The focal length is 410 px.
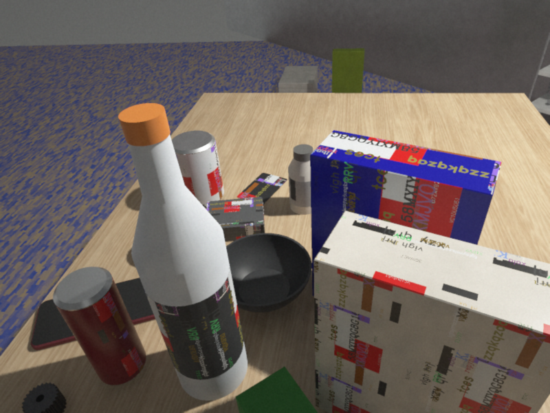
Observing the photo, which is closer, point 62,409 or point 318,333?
point 318,333

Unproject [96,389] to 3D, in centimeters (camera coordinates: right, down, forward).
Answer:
(-19.2, 19.7, 43.9)

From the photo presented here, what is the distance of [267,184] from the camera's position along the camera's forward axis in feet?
2.39

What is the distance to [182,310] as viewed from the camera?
33.5 centimetres

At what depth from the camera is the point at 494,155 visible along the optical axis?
0.76m

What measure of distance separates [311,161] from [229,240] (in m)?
0.26

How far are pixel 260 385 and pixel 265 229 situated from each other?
290 millimetres

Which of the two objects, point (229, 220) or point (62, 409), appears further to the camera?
point (229, 220)

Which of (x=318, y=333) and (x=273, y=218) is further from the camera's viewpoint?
(x=273, y=218)

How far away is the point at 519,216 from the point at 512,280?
1.379 ft

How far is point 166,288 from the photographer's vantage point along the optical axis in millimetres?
318

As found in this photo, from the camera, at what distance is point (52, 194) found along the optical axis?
243.7 centimetres

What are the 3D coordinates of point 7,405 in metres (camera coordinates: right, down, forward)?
(-0.282, 0.210, 0.432)

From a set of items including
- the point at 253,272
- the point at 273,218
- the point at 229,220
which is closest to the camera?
the point at 253,272

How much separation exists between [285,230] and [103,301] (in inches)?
12.26

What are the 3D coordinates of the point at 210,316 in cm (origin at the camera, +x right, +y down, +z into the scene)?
(-5.5, 9.4, 34.9)

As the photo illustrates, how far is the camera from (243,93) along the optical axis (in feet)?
3.52

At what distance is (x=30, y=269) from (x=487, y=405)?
82.98 inches

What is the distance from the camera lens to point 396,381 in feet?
1.05

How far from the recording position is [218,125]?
0.93m

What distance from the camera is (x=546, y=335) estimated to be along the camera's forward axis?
0.747 ft

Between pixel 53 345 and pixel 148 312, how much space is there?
11.2cm

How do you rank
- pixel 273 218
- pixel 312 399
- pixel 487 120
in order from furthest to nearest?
pixel 487 120 → pixel 273 218 → pixel 312 399
